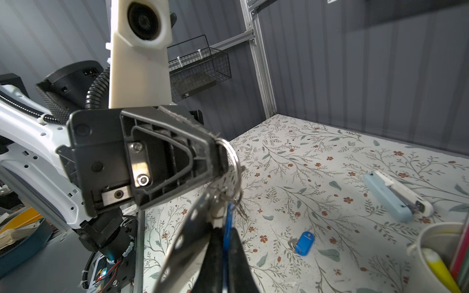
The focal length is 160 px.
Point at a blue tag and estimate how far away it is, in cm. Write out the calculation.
Pixel: (306, 239)
Edges: (299, 254), (310, 232)
Size in the image = sqrt((310 - 299)^2 + (254 - 232)^2) = 25 px
Physical size ≈ 4.6 cm
Distance from the camera = focal length * physical size / size in the image = 160 * 4.6 / 25 = 29.4 cm
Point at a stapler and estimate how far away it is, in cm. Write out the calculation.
Pixel: (403, 203)
Edges: (387, 210), (404, 185)
Size in the image = sqrt((404 - 387)^2 + (210 - 185)^2) = 30 px
Physical size ≈ 5.6 cm
Distance from the camera = focal length * physical size / size in the image = 160 * 5.6 / 30 = 29.9 cm
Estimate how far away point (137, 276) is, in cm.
38.2
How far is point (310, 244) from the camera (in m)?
0.311
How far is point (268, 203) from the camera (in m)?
0.423
